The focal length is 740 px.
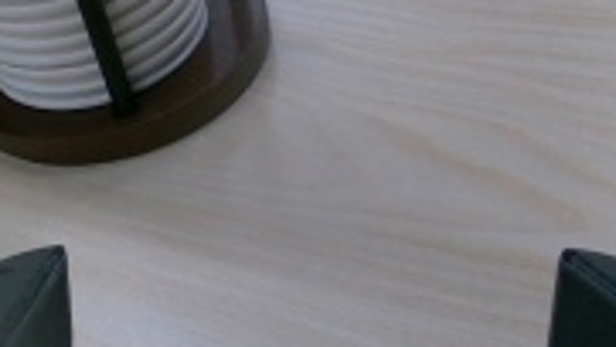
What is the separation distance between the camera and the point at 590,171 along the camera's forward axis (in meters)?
0.195

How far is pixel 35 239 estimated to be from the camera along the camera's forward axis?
19.8 centimetres

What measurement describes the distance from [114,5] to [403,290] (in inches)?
4.18

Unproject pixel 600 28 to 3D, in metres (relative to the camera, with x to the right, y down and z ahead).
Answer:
(0.087, -0.042, 0.234)

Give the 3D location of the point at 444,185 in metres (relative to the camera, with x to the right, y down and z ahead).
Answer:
(0.035, 0.004, 0.197)

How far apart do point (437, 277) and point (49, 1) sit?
0.120 metres

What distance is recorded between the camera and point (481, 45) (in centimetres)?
23.4

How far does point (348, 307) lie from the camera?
0.569 ft

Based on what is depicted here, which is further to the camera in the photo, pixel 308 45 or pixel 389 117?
pixel 308 45

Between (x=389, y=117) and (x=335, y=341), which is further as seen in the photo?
(x=389, y=117)

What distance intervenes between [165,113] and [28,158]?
45mm

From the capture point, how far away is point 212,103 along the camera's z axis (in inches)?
8.71

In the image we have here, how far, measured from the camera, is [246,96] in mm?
230

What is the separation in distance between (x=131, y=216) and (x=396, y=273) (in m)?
0.074

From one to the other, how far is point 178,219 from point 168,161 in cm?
2.3

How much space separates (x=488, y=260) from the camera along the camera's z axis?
0.179m

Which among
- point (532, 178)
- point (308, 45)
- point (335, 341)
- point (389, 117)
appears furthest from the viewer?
point (308, 45)

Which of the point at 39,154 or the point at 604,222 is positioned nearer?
the point at 604,222

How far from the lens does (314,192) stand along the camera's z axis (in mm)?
200

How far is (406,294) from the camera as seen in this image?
17.4 cm

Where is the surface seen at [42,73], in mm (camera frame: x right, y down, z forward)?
(-75, -28, 206)

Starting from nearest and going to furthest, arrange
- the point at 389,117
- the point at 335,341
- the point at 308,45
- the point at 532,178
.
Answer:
the point at 335,341 < the point at 532,178 < the point at 389,117 < the point at 308,45

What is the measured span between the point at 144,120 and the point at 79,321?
6.2 cm
